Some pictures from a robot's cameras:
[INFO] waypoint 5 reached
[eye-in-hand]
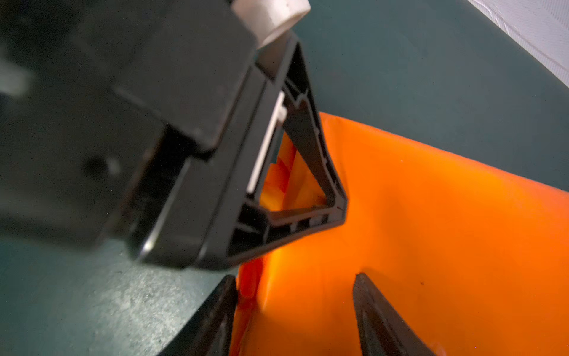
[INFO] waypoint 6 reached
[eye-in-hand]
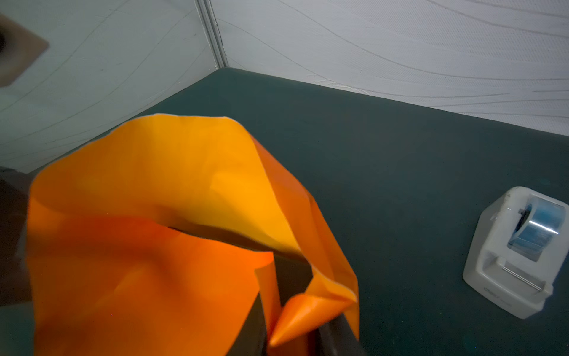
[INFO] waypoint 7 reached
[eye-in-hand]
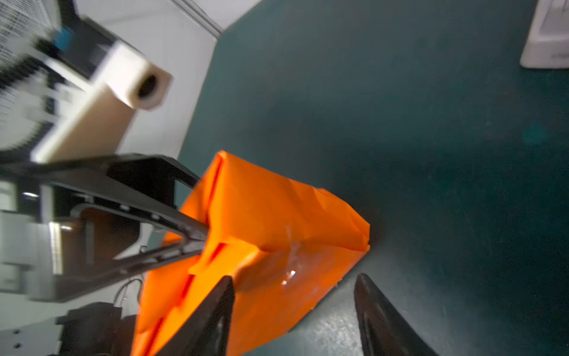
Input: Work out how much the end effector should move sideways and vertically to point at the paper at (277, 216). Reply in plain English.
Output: In the plane normal to the approach direction, the tool must move to align with the paper at (277, 216) by 0.3 in to the left and 0.7 in up.
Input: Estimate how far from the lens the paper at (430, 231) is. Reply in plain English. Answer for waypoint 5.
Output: The distance from the camera to the paper at (430, 231) is 4.8 in.
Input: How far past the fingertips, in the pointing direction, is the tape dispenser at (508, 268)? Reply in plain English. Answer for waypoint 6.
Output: The approach depth from the fingertips to the tape dispenser at (508, 268) is about 2.8 in.
